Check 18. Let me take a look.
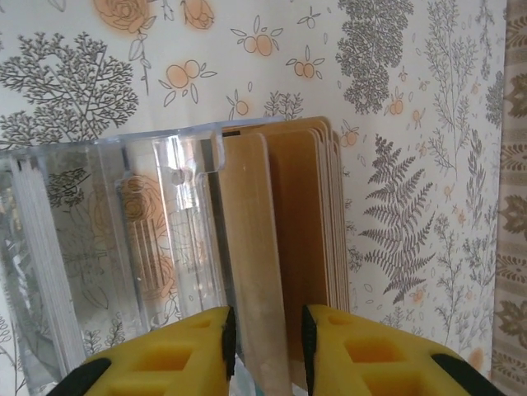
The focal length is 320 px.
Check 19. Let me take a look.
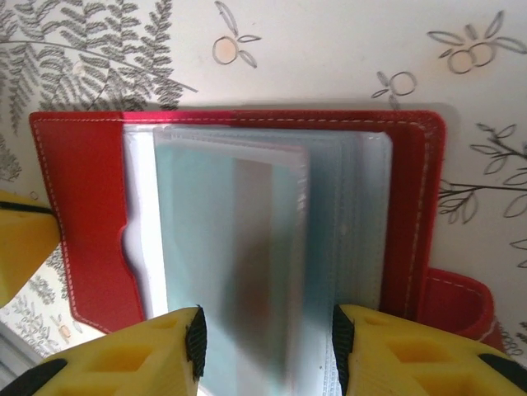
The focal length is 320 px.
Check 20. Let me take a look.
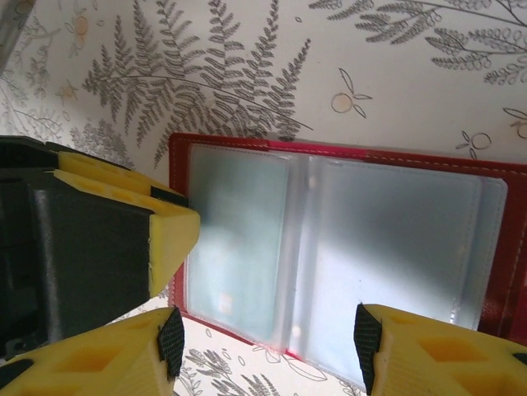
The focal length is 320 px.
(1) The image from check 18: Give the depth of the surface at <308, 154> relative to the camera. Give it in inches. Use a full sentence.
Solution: The camera is separated from the surface at <308, 154> by 3.3 in.
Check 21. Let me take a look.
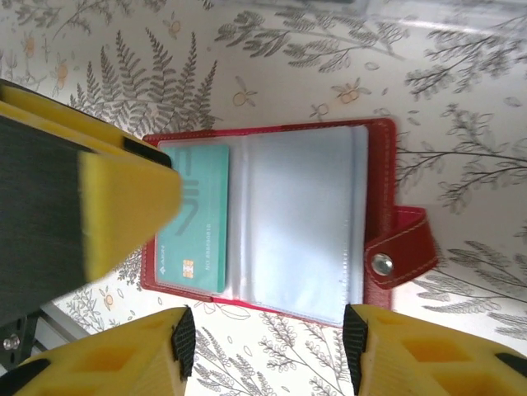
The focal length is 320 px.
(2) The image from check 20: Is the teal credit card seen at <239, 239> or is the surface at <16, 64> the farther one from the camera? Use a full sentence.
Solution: Out of the teal credit card seen at <239, 239> and the surface at <16, 64>, the one further from the camera is the surface at <16, 64>.
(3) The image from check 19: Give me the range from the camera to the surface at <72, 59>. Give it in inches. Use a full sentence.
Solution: The estimated depth of the surface at <72, 59> from the camera is 4.9 in.
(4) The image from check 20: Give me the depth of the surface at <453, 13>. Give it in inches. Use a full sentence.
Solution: The camera depth at the surface at <453, 13> is 4.3 in.
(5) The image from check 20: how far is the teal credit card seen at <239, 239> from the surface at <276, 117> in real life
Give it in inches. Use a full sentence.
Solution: Between the surface at <276, 117> and the teal credit card seen at <239, 239>, the distance is 2.4 in.
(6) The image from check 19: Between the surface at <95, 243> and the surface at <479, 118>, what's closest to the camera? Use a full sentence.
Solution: Of the surface at <95, 243> and the surface at <479, 118>, the shallower in depth is the surface at <479, 118>.
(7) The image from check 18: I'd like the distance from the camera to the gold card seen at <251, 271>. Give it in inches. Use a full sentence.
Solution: The camera sees the gold card seen at <251, 271> at a depth of 4.2 in.
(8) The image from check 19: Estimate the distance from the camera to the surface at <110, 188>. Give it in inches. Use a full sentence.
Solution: The z-distance from the camera to the surface at <110, 188> is 5.0 in.
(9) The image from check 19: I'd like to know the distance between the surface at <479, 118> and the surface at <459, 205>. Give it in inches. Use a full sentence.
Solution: The vector from the surface at <479, 118> to the surface at <459, 205> has a length of 0.8 in.
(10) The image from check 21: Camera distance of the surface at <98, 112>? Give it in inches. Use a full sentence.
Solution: Relative to the camera, the surface at <98, 112> sits at a depth of 9.7 in.
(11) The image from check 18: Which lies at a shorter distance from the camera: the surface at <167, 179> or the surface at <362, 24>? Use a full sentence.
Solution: Comparing the surface at <167, 179> and the surface at <362, 24>, the smaller distance from the camera belongs to the surface at <167, 179>.
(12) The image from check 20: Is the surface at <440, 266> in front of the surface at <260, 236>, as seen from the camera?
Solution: yes
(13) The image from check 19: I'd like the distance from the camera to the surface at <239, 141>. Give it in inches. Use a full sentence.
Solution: From the look of it, the surface at <239, 141> is 3.5 in from the camera.
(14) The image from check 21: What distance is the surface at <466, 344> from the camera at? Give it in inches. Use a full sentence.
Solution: The surface at <466, 344> lies at roughly 2.6 in from the camera.
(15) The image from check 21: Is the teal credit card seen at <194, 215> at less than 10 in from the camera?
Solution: yes
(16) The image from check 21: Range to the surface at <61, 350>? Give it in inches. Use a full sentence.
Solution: The z-distance from the camera to the surface at <61, 350> is 2.6 in.
